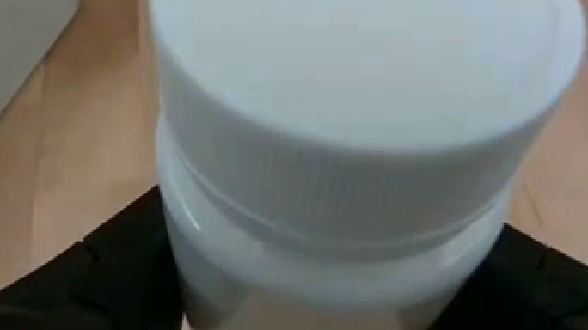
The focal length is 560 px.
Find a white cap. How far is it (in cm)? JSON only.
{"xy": [367, 14], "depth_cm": 5.4}
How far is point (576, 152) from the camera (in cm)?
22.6
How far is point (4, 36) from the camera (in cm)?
23.8
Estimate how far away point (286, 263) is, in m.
0.060
